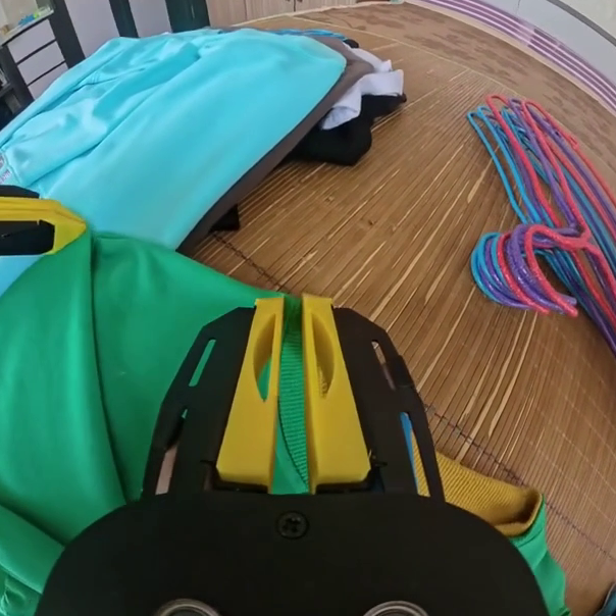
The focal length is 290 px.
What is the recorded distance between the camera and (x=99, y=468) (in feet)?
0.427

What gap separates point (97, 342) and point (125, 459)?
0.080 metres

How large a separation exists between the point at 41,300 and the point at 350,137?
322mm

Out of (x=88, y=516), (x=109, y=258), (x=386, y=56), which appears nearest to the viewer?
(x=88, y=516)

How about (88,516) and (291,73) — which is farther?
(291,73)

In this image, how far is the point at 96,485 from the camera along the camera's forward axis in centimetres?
12.5

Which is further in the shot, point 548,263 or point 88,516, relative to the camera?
point 548,263

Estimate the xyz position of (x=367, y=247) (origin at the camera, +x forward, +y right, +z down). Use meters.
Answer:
(0.240, 0.052, -0.052)

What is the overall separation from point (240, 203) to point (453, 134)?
0.325 meters

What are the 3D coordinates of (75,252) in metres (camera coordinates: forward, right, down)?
(0.168, -0.173, -0.041)

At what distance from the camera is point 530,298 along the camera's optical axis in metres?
0.168

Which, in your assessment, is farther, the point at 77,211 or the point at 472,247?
the point at 472,247

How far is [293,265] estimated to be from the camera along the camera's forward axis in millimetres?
227

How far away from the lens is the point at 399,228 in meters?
0.252

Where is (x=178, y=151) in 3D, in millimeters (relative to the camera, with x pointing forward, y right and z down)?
(204, -108, -132)

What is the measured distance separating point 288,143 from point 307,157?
42 millimetres

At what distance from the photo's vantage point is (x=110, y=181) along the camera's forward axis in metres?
0.192

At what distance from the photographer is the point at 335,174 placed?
0.276 metres

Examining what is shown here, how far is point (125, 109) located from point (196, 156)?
7.20 inches

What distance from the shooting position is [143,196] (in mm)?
197

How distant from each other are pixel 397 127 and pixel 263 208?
0.232 meters

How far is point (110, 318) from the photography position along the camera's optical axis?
0.555 ft

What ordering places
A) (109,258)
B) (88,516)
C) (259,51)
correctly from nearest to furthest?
1. (88,516)
2. (109,258)
3. (259,51)
